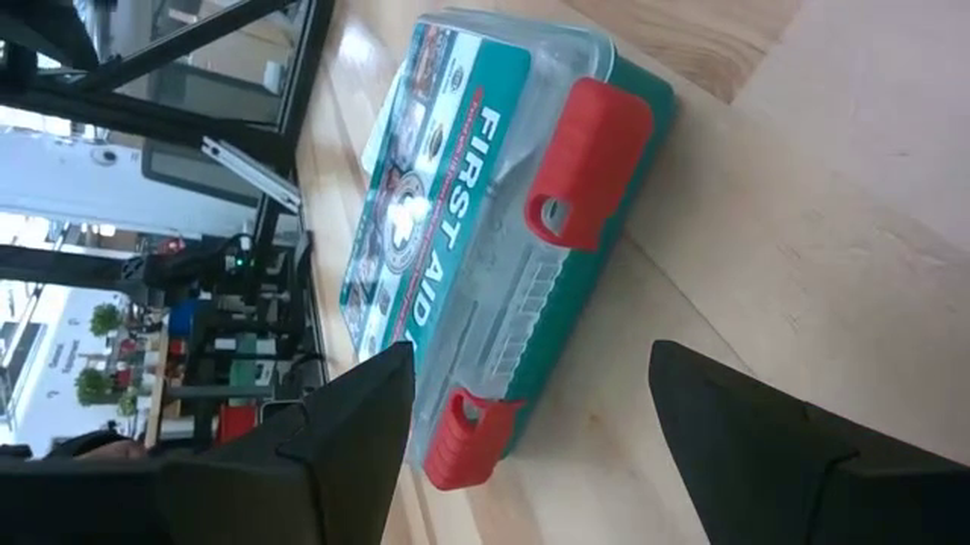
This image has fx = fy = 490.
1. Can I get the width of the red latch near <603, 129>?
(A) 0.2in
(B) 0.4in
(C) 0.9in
(C) 0.9in
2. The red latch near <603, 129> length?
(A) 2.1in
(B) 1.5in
(B) 1.5in
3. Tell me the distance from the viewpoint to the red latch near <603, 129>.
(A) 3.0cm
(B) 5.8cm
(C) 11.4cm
(C) 11.4cm
